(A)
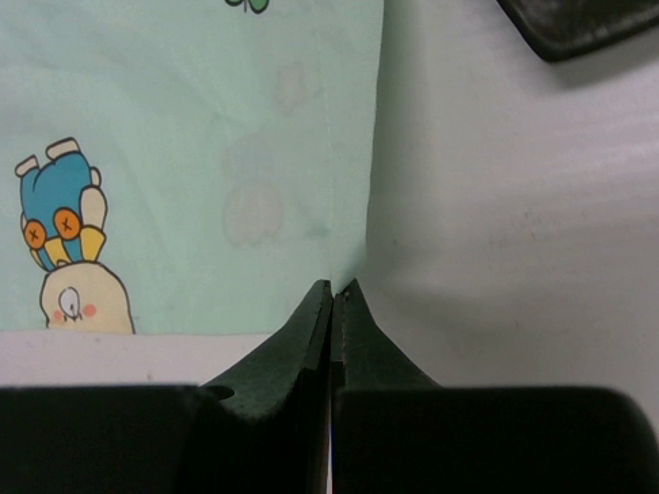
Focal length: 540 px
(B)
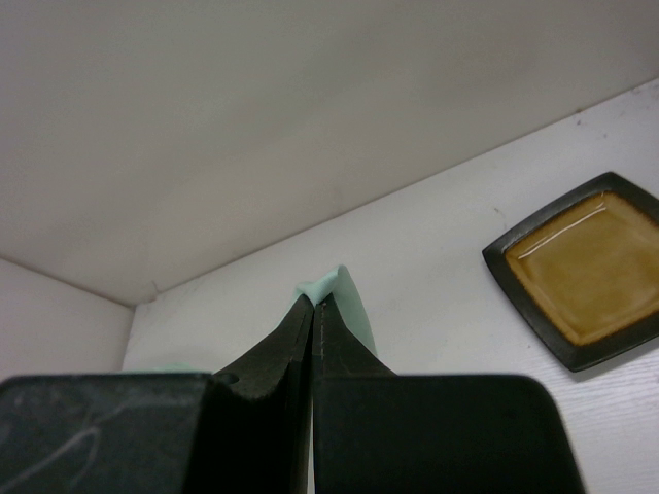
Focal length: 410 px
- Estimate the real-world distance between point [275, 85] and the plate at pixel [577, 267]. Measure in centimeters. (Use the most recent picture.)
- About 44.8 cm.
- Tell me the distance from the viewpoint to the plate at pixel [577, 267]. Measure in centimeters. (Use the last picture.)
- About 49.1 cm from the camera.
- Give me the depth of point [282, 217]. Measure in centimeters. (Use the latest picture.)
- Close to 76.0 cm.
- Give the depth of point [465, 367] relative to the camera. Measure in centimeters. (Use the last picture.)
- Estimated at 50.9 cm.
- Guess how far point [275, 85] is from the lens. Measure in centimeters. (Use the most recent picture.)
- The camera is 54.0 cm from point [275, 85].
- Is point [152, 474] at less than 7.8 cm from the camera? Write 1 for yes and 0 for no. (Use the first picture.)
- 1
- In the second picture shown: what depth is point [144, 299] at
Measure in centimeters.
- It's about 95.9 cm away.
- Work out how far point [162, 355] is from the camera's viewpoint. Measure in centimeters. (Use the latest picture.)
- Close to 83.3 cm.
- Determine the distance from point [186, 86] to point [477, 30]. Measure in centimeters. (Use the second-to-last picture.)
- About 10.6 cm apart.
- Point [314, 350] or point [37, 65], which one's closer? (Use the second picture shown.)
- Point [314, 350].
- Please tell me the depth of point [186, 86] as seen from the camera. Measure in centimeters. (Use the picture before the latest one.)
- Point [186, 86] sits about 19.3 cm away.
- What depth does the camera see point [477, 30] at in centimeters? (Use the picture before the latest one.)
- Looks like 14.0 cm.
